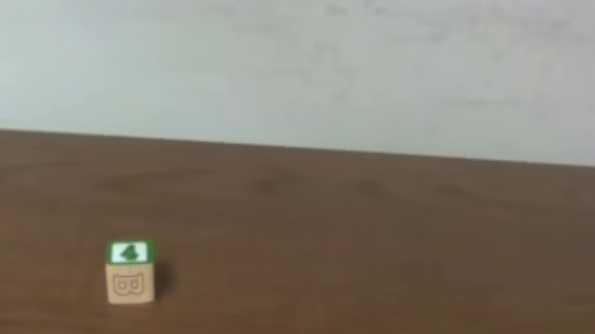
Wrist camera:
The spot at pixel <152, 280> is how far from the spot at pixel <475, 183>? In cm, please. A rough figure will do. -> 34 cm
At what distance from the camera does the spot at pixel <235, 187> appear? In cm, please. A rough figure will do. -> 54 cm
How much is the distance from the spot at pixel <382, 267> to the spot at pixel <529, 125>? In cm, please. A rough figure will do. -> 28 cm
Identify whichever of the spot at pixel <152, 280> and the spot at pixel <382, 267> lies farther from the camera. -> the spot at pixel <382, 267>
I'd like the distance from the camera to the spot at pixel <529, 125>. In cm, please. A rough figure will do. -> 65 cm
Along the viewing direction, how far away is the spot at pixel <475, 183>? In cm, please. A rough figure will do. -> 59 cm
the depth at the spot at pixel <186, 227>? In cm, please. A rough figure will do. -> 47 cm
